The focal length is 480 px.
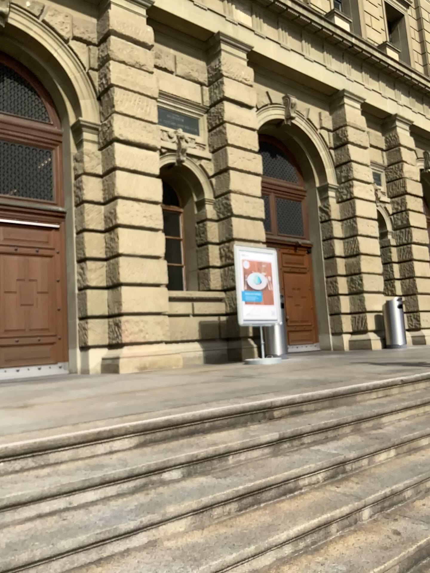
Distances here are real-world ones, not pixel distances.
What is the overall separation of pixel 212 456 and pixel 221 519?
1.71 ft

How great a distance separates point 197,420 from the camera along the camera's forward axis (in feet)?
10.3

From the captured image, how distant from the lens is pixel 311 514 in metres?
2.35

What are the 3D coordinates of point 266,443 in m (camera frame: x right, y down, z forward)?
(0.34, 1.04, 3.09)

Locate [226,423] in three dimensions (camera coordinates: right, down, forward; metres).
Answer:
(0.08, 0.95, 3.22)

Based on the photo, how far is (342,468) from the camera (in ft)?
9.65

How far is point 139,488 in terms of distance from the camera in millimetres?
2355

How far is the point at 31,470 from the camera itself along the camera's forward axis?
2.31 meters

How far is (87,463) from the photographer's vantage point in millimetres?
2438

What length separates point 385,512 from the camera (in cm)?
255

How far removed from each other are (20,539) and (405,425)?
112 inches

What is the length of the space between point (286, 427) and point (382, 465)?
643mm

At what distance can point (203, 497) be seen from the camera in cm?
233

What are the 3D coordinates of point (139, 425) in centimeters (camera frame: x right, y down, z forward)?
(-45, 87, 290)

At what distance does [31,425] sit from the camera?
268cm
